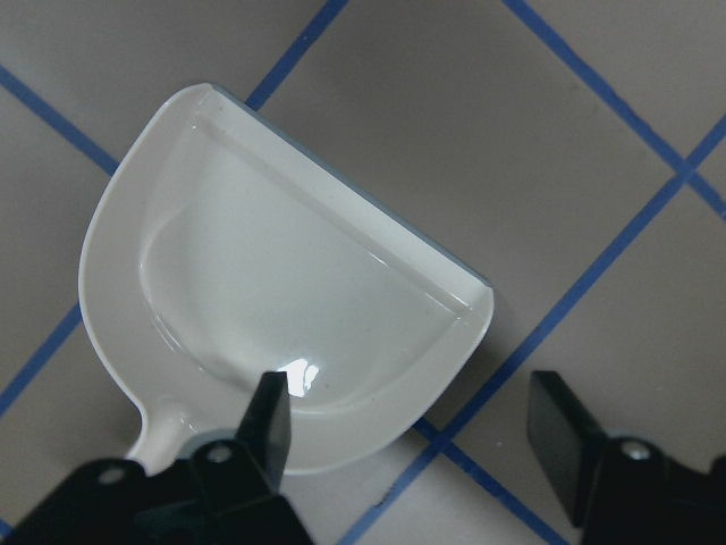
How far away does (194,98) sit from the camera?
1.079 ft

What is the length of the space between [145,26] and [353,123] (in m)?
0.14

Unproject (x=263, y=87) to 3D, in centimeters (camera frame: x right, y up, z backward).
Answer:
(-6.7, 11.7, -33.6)

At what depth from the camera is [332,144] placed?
34.7 cm

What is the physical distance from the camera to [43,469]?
34.0 cm

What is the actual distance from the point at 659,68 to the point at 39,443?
18.91 inches

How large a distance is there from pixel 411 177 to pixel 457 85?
68mm

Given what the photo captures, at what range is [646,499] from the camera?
9.5 centimetres

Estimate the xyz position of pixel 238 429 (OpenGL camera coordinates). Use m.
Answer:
(-0.028, -0.034, -0.114)

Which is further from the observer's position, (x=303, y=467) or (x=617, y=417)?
(x=617, y=417)

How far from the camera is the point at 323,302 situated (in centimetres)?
33.4

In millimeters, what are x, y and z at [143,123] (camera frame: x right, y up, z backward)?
(-143, 95, -334)

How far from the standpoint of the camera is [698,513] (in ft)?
0.30

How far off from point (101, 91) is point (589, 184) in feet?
1.06

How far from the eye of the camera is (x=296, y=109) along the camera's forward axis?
1.127 ft

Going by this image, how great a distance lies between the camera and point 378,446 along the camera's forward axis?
1.035 ft

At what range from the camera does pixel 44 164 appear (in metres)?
0.34

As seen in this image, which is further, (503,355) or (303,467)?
(503,355)

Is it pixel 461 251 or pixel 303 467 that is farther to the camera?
pixel 461 251

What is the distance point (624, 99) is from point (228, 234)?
277 mm

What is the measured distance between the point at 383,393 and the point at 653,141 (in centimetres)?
24.7
